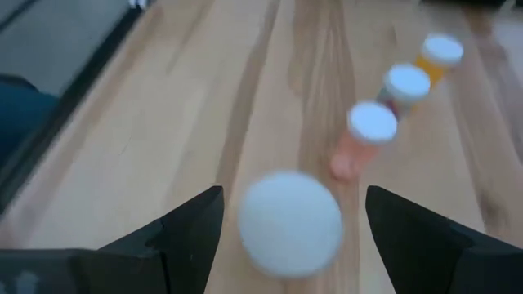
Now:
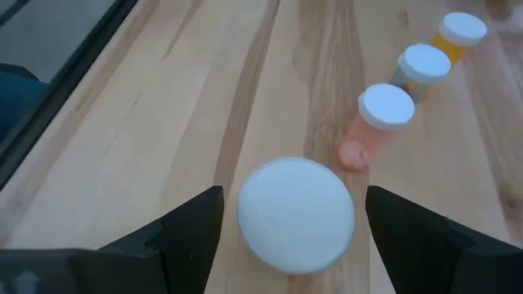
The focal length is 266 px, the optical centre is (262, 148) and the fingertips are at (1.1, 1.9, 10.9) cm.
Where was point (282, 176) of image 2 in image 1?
[277, 189]
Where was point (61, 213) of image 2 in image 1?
[74, 217]
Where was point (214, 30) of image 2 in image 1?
[213, 47]
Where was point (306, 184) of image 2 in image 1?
[298, 196]
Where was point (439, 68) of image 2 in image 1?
[420, 87]
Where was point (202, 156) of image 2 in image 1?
[203, 164]
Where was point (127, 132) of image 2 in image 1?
[134, 141]
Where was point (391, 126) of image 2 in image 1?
[377, 142]
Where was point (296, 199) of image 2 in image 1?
[290, 210]
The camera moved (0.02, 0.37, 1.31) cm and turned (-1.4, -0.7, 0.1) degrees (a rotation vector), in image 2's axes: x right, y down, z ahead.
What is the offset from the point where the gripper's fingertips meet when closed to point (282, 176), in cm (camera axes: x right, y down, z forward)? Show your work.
Same point in image 1: (277, 189)
Lens distortion: small
Corrected for the turn = (277, 189) rotated by (1.4, 0.7, -0.1) degrees = (280, 182)
Parallax in y = 182 - 176 = 6 px, too small to triangulate
Depth by eye: about 10.6 cm
Right of the camera = (x - centre x) * depth / focal length = (282 - 262) * 10.6 / 266 = 0.8 cm
Down from the camera = (y - centre y) * depth / focal length = (176 - 148) * 10.6 / 266 = 1.1 cm
From the fingertips = (right, down, depth) - fingertips = (0.8, 1.1, 10.6) - (1.1, 1.9, 10.9) = (-0.3, -0.8, -0.3) cm
Between the fingers? yes
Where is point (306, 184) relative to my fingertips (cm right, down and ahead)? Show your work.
Same point in image 1: (298, 196)
Lens distortion: small
Corrected for the turn = (298, 196) rotated by (1.4, 0.7, -0.1) degrees = (301, 189)
Parallax in x = 301 - 306 = -5 px, too small to triangulate
Depth by eye: about 10.5 cm
Right of the camera = (x - centre x) * depth / focal length = (306 - 262) * 10.5 / 266 = 1.7 cm
Down from the camera = (y - centre y) * depth / focal length = (184 - 148) * 10.5 / 266 = 1.4 cm
From the fingertips = (right, down, depth) - fingertips = (1.7, 1.4, 10.5) - (1.1, 1.9, 10.9) = (0.6, -0.5, -0.4) cm
Between the fingers? yes
